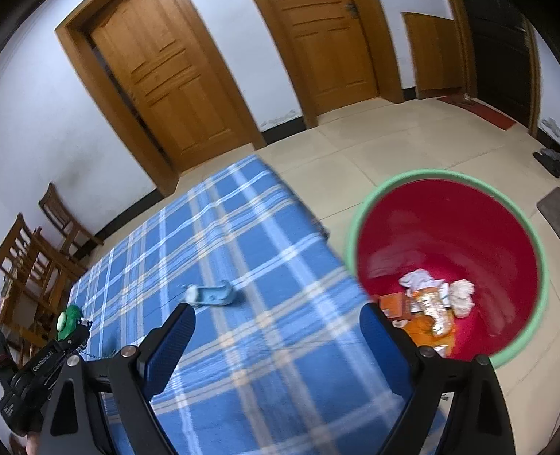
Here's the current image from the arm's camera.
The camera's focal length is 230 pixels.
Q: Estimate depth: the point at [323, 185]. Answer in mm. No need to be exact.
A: 1155
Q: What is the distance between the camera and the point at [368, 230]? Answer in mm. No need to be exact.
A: 250
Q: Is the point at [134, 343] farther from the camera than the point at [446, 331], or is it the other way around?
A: point at [446, 331]
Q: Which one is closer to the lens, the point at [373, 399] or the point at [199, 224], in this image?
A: point at [373, 399]
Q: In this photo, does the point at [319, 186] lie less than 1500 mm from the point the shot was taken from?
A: Yes
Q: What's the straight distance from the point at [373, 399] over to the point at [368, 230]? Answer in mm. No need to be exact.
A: 187
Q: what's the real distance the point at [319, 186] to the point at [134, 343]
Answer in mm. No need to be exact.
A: 1096
